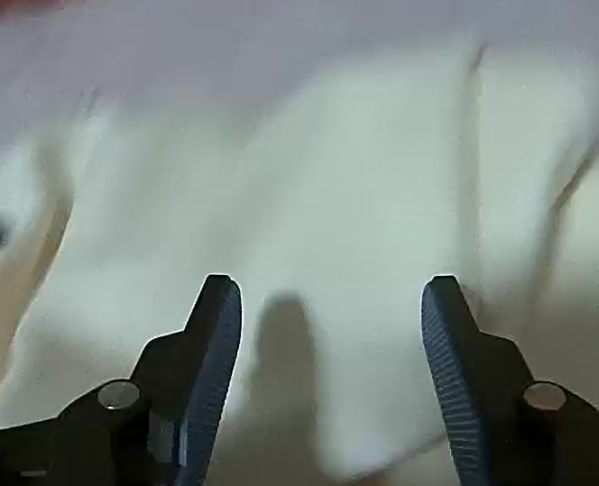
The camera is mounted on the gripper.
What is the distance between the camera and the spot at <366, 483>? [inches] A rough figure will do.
6
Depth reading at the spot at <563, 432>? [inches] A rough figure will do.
3
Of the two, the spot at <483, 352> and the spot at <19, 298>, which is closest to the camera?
spot at <483, 352>
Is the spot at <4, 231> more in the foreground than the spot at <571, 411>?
No
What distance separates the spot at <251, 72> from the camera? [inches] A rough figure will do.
13
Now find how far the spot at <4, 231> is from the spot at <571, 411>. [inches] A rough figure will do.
8
